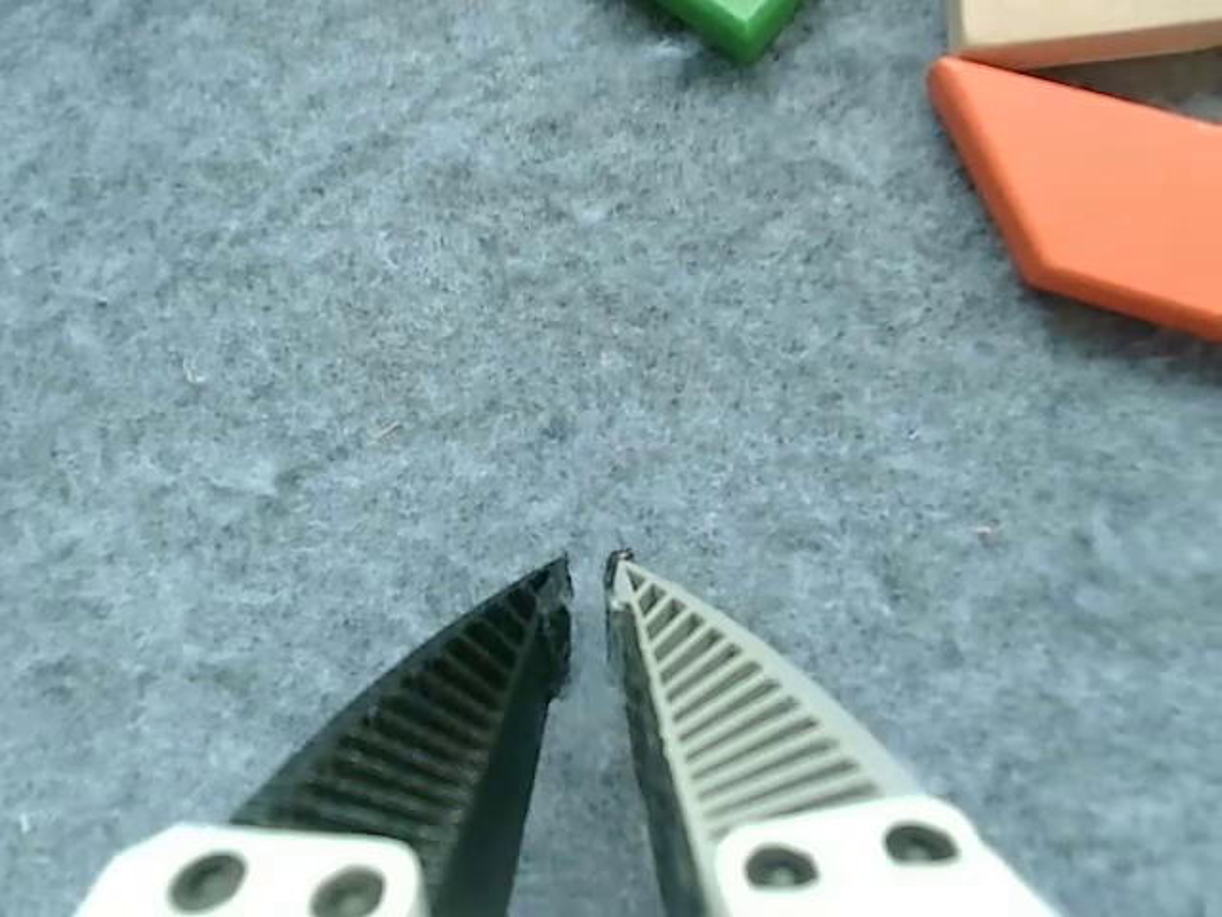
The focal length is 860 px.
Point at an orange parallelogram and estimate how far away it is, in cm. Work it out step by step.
Pixel: (1100, 186)
Opposite edges: (1052, 290), (1106, 95)
Apparent span = √((1106 - 1052)² + (290 - 95)²) = 202 px
True span ≈ 2.6 cm
Distance = focal length × true span / apparent span = 860 × 2.6 / 202 = 11.1 cm
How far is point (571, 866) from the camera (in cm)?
13.0
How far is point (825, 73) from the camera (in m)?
0.129
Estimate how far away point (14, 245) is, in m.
0.155
